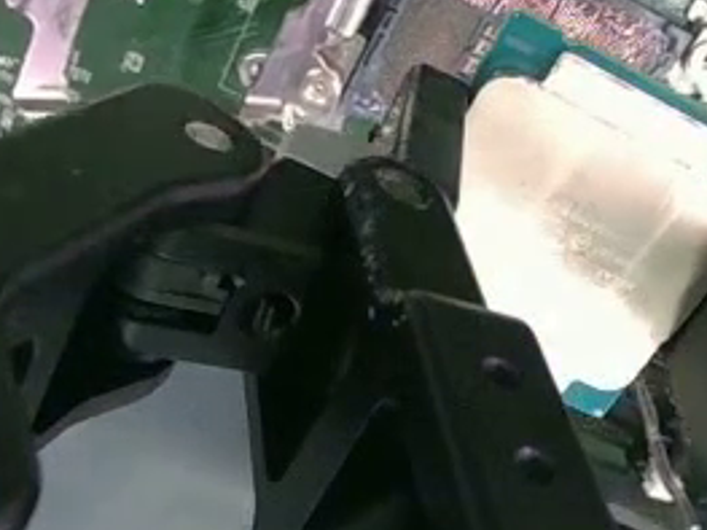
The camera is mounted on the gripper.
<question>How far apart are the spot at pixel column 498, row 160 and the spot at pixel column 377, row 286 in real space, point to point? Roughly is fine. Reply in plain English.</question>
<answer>The distance of the spot at pixel column 498, row 160 from the spot at pixel column 377, row 286 is about 5cm.</answer>
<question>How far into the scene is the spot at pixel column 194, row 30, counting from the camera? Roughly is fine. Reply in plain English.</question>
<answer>The photo places the spot at pixel column 194, row 30 at a depth of 24cm.</answer>
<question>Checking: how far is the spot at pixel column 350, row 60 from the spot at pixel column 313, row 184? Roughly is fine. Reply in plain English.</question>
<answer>The spot at pixel column 313, row 184 lies at a distance from the spot at pixel column 350, row 60 of about 11cm.</answer>
